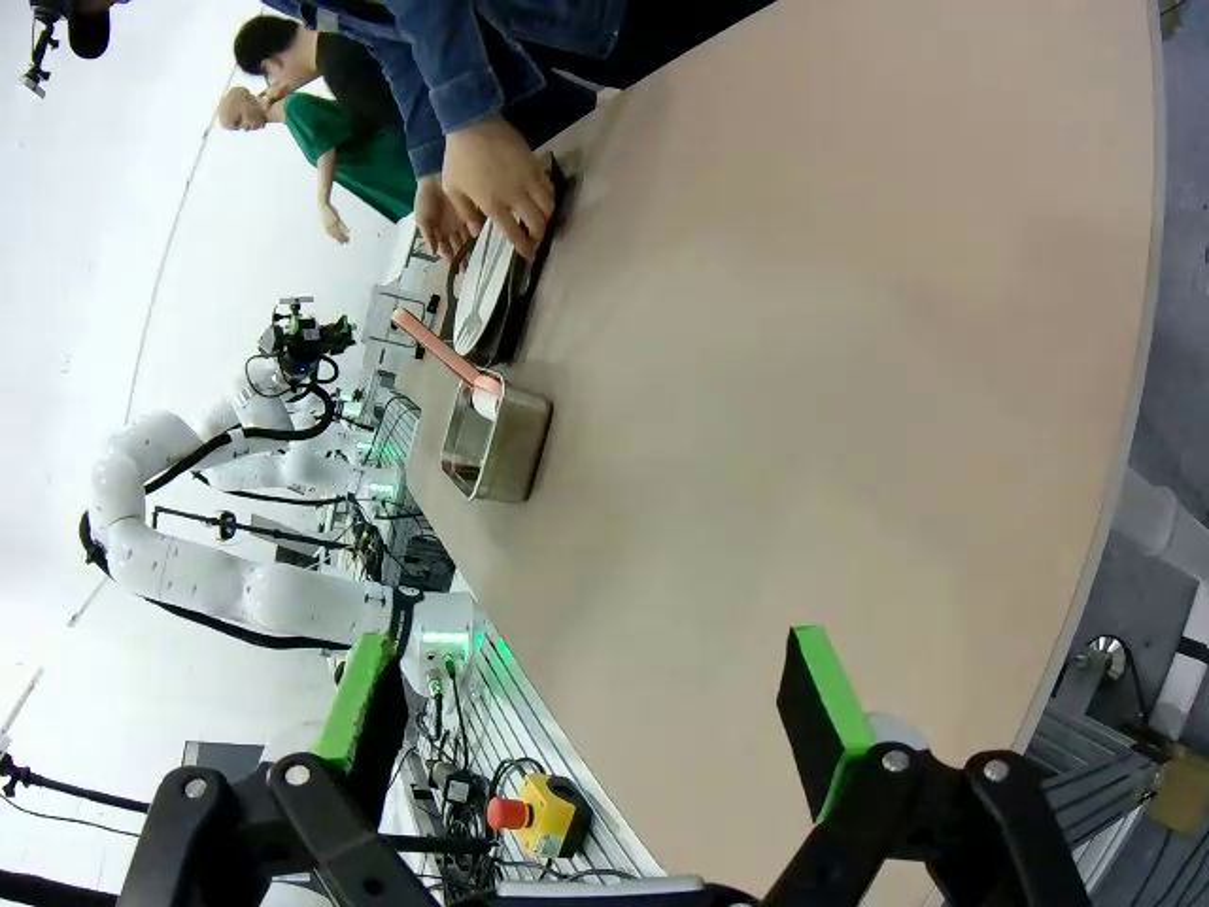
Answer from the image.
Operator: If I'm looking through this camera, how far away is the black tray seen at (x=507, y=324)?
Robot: 33.1 inches
